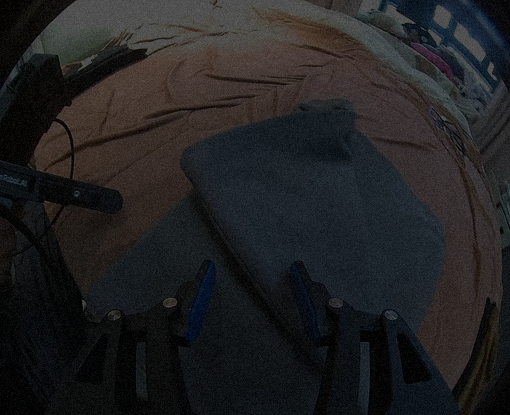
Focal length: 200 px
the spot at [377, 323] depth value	0.073 metres
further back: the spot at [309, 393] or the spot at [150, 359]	The spot at [309, 393]
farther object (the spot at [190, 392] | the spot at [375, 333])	The spot at [190, 392]
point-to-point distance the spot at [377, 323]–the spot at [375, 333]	0.005 metres
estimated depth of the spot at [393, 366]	0.047 metres
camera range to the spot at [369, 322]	0.074 metres
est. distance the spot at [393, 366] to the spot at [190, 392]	0.139 metres
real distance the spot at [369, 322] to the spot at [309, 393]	0.095 metres
